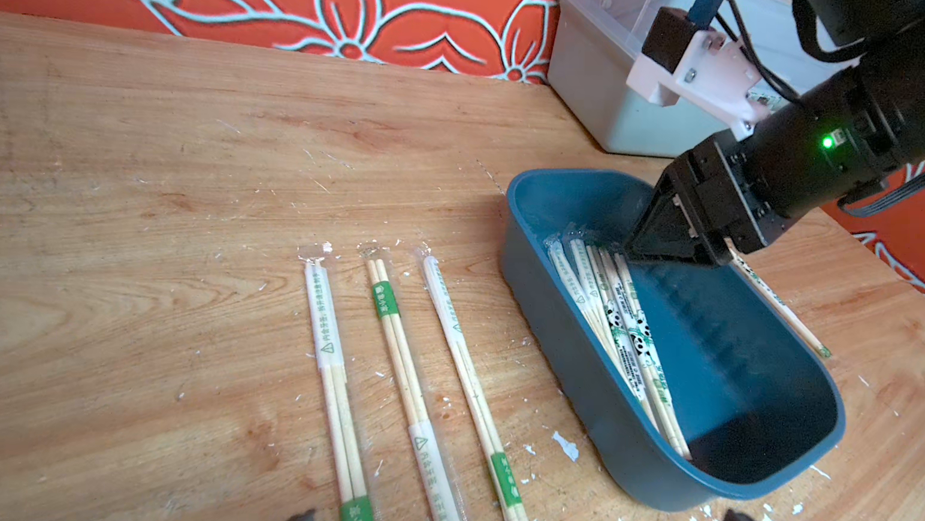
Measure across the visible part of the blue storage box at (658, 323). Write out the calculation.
Physical size ≈ 24.5 cm
Edge pixels: (565, 170), (763, 495)
Apparent size = √((763 − 565)² + (495 − 170)²) = 381 px
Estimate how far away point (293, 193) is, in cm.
31.4
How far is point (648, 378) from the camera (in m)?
0.288
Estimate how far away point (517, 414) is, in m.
0.253
